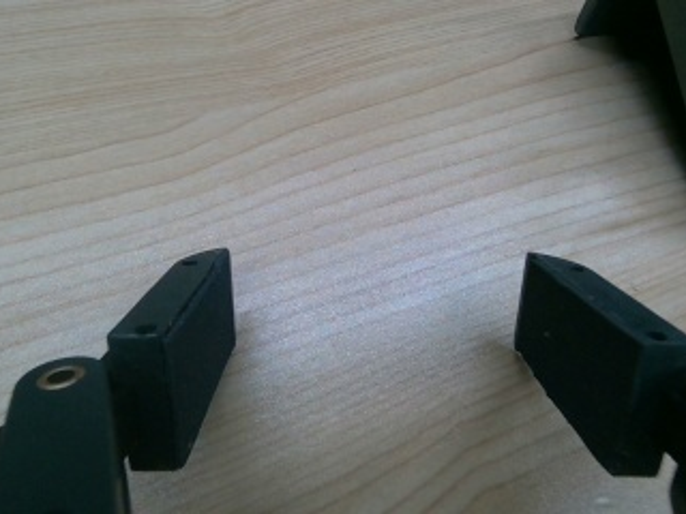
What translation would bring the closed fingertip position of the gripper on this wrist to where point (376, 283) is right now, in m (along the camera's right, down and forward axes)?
(0.001, -0.001, 0.006)

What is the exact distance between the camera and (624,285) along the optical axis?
0.123 meters

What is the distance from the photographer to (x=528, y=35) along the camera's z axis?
16.9 centimetres

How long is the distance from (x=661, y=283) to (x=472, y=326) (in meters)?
0.054

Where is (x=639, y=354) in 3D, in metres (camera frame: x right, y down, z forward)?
(0.041, 0.014, 0.065)

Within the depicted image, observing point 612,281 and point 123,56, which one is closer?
point 612,281

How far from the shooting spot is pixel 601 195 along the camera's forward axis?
0.136 metres

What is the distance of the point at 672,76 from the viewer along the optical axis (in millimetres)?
163

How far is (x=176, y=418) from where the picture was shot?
0.212 ft

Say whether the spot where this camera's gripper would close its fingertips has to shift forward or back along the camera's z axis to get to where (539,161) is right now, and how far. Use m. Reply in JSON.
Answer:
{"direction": "forward", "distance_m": 0.028}

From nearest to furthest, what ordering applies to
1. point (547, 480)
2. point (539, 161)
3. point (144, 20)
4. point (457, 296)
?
1. point (547, 480)
2. point (457, 296)
3. point (539, 161)
4. point (144, 20)

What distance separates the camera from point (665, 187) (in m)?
0.139

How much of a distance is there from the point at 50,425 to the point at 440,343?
0.083 m

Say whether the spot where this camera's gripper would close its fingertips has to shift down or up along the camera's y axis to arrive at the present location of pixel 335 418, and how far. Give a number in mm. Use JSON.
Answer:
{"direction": "down", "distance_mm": 28}

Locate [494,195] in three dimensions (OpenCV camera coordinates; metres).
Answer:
(0.043, -0.018, 0.135)

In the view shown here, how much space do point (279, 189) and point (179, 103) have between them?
0.154ft

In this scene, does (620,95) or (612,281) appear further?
(620,95)

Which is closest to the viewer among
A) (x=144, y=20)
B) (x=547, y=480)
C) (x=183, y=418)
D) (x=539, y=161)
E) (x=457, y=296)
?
(x=183, y=418)

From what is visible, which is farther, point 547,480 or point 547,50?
point 547,50

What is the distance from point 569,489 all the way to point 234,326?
8.2 cm

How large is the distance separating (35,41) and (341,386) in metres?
0.156

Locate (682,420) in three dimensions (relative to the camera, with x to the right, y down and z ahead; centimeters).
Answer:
(4.7, 2.3, 6.5)

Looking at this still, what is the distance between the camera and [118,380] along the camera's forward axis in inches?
2.47

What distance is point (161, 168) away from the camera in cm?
13.3

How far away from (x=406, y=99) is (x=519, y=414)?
10.0 cm

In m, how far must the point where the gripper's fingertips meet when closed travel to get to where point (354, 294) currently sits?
0.006

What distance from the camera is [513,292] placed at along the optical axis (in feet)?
0.396
